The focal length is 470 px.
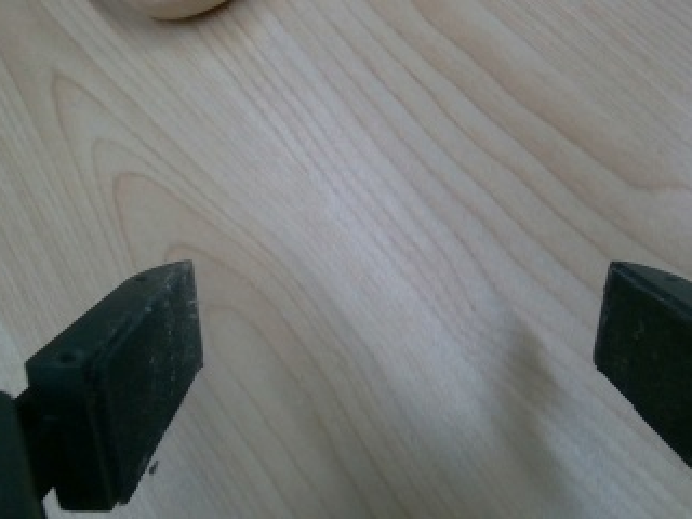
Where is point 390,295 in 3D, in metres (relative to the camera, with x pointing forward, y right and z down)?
(0.129, 0.012, 0.010)

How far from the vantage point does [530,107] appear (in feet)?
0.48

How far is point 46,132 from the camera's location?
14.8 cm

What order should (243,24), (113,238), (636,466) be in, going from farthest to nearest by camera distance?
(243,24), (113,238), (636,466)

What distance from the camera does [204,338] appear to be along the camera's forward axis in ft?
0.42

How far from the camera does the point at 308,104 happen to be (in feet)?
0.48

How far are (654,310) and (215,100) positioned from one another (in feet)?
0.43

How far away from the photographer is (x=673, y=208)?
135 mm

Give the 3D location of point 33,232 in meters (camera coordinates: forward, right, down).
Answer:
(0.137, -0.090, -0.008)

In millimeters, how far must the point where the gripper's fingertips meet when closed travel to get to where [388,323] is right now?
17

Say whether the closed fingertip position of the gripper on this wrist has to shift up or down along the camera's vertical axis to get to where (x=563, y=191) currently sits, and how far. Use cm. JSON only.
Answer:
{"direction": "up", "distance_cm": 2.9}

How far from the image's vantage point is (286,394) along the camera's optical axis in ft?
0.40

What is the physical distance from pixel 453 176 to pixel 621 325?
0.07 metres

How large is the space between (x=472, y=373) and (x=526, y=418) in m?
0.02

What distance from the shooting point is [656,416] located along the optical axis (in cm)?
7.8

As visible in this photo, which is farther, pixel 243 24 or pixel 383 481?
pixel 243 24

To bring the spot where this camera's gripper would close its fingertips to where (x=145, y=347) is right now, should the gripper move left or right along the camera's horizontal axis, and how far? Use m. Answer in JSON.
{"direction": "left", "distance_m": 0.044}

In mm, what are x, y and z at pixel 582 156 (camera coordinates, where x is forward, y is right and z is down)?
(141, 72, -31)

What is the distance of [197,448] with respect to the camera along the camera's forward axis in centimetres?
11.8

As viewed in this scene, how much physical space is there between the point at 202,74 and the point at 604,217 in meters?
0.13

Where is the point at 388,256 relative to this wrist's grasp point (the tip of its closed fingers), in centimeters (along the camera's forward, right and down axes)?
(2.0, 0.0, -0.9)

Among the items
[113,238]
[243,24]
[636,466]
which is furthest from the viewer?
[243,24]

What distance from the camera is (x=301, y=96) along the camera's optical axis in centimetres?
14.9

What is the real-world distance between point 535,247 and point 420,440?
0.06 metres

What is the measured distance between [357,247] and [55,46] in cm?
12.5

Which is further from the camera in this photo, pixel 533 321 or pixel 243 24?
pixel 243 24

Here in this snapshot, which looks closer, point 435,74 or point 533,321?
point 533,321
